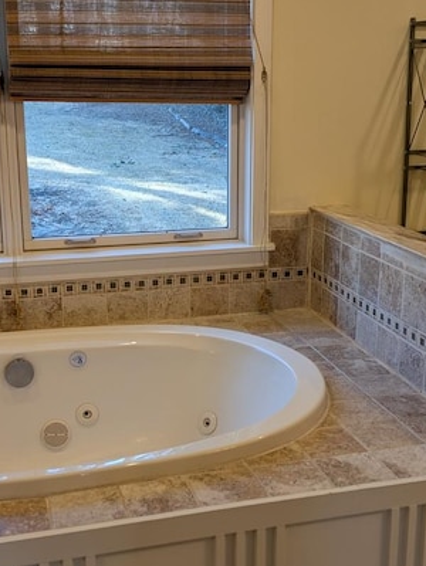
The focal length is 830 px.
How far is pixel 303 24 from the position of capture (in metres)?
2.95

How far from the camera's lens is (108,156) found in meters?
2.96

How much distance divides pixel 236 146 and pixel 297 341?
752mm

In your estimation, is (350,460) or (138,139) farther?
(138,139)

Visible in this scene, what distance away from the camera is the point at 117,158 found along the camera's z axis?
2968 millimetres

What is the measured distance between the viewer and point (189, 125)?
301cm

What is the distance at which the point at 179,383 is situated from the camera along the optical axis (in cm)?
286

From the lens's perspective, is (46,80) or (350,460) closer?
(350,460)

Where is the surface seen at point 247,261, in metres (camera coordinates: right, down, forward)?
(0.13, -0.08, 3.10)

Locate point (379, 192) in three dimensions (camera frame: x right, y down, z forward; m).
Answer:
(0.64, -0.35, 3.20)

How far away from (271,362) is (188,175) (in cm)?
82

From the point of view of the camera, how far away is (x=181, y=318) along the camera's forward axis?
3067mm

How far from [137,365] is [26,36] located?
115cm

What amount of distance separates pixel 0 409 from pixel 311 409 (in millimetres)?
1089

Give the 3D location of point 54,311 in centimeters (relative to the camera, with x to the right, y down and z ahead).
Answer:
(-56, 10, 295)

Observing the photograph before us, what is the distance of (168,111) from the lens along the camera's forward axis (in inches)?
117

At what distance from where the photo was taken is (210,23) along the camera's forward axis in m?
2.86

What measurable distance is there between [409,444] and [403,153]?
138 centimetres

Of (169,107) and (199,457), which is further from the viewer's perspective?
(169,107)

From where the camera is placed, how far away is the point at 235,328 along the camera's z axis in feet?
9.71

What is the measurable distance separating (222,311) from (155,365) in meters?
0.40
